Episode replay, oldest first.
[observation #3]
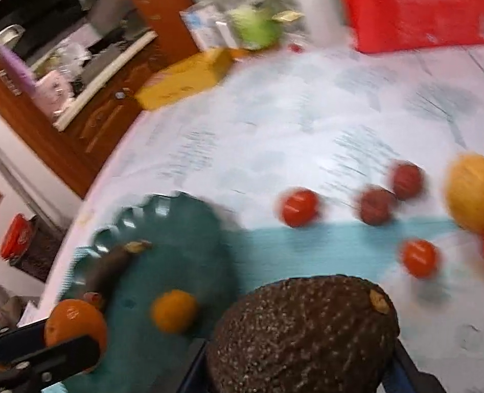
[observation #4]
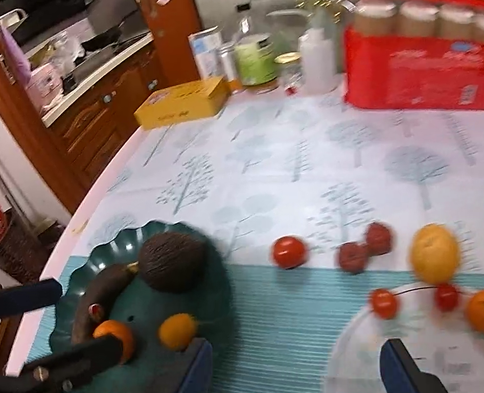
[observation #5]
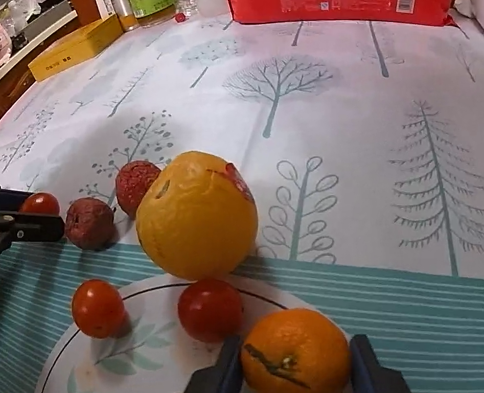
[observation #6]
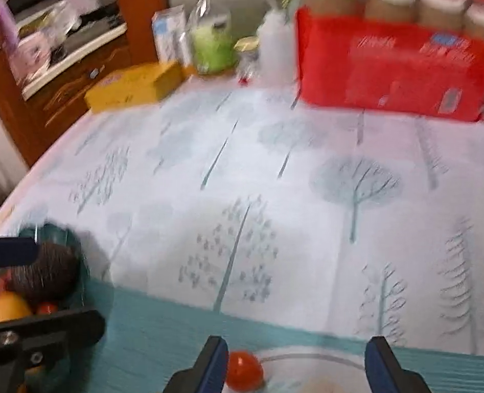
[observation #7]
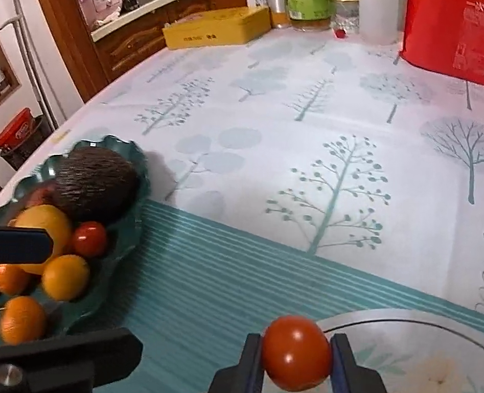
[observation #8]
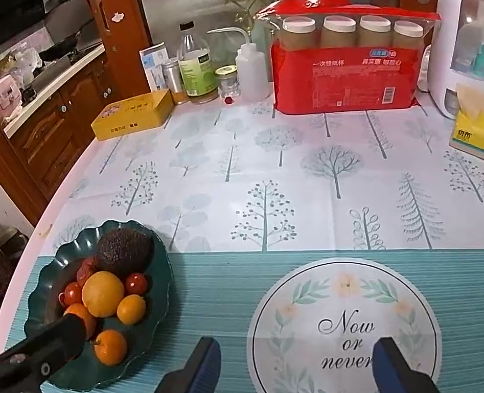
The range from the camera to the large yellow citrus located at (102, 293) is 31.4 centimetres.
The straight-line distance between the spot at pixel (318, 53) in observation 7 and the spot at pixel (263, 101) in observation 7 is 15.5 centimetres.
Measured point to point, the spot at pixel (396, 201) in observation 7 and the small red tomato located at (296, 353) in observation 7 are 14.9 centimetres apart.
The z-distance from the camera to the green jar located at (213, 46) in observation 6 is 51.1 centimetres.
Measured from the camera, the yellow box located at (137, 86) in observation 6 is 52.6 centimetres away.
